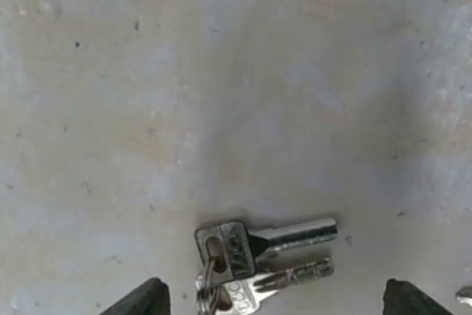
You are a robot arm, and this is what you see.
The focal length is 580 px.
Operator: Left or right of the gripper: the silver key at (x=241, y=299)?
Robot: left
